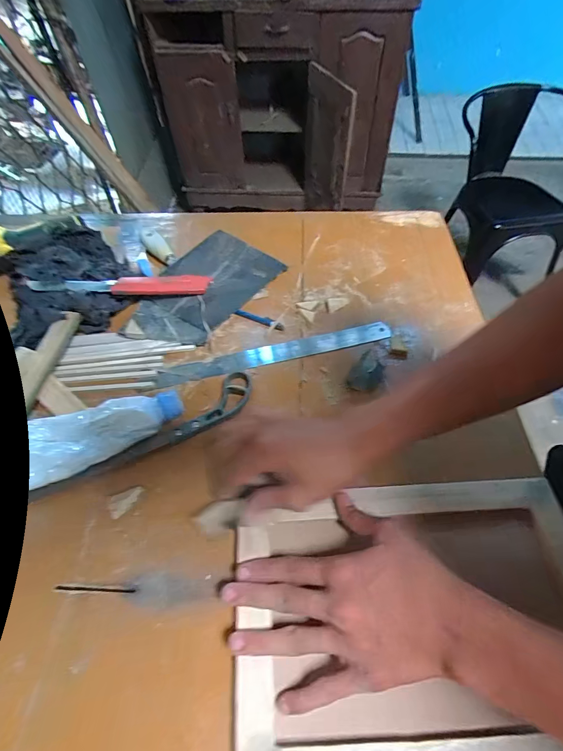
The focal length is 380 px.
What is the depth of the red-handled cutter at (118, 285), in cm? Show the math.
Edges: (30, 289), (211, 283)
Actual size across the line of sight ≈ 24.6 cm
Size in the image = √((211 − 30)² + (289 − 283)²) = 181 px
Distance = focal length × actual size ÷ size in the image = 380 × 24.6 ÷ 181 = 51.6 cm
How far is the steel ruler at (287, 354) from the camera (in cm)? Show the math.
Edges: (157, 380), (389, 329)
Actual size across the line of sight ≈ 30.5 cm
Size in the image = √((389 − 157)² + (380 − 329)²) = 238 px
Distance = focal length × actual size ÷ size in the image = 380 × 30.5 ÷ 238 = 48.7 cm
